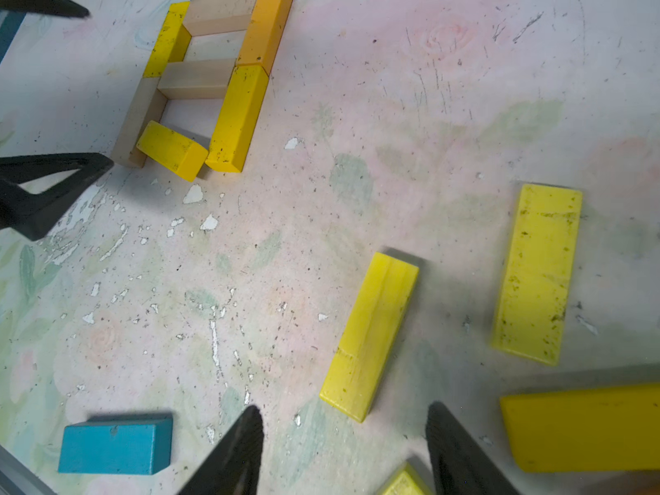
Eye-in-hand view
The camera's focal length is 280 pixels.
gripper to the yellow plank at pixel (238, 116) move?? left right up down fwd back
0.087 m left, 0.082 m up and 0.203 m forward

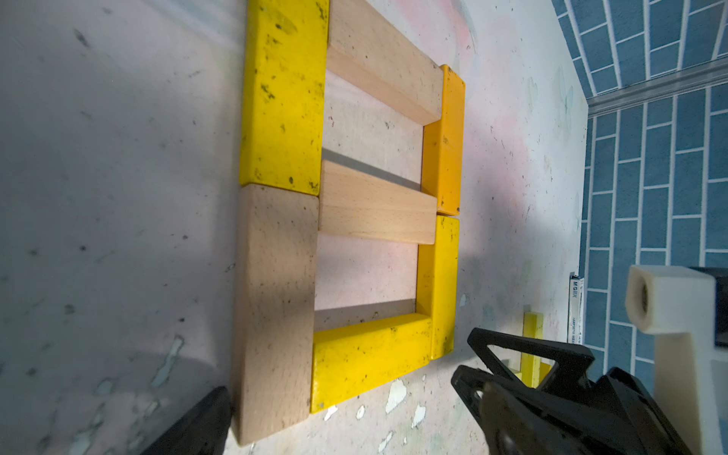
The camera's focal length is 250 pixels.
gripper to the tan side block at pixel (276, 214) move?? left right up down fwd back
0.030 m left, 0.054 m up and 0.029 m forward

